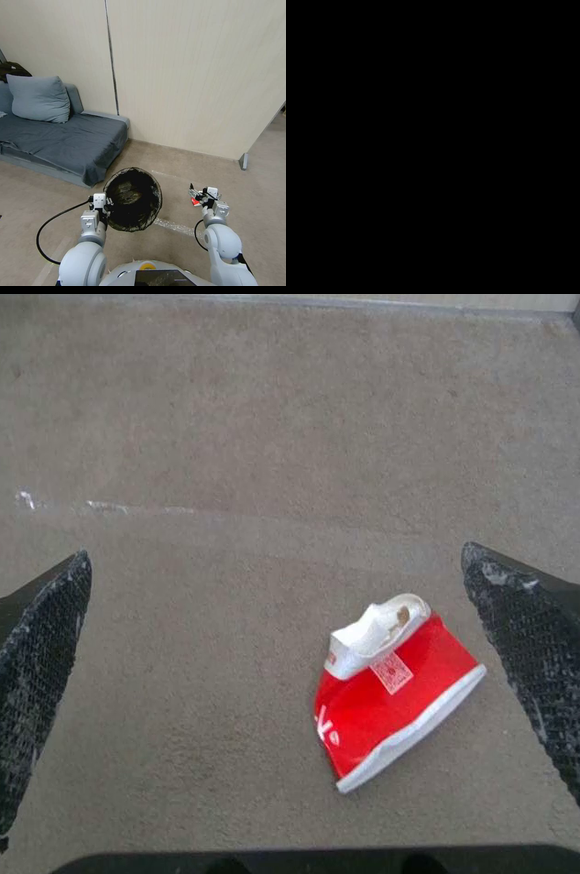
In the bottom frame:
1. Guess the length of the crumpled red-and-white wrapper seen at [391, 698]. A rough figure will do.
15 centimetres
